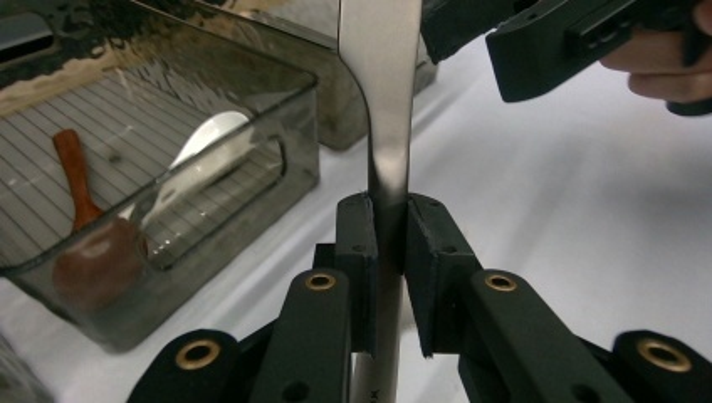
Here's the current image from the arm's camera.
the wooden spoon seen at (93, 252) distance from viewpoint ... 12.8 cm
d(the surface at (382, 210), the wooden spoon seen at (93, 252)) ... 10.6 cm
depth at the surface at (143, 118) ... 28.6 cm
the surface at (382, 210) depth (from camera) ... 9.6 cm
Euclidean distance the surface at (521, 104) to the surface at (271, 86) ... 22.1 cm
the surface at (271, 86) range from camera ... 22.3 cm
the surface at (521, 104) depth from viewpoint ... 32.1 cm
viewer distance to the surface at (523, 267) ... 21.0 cm
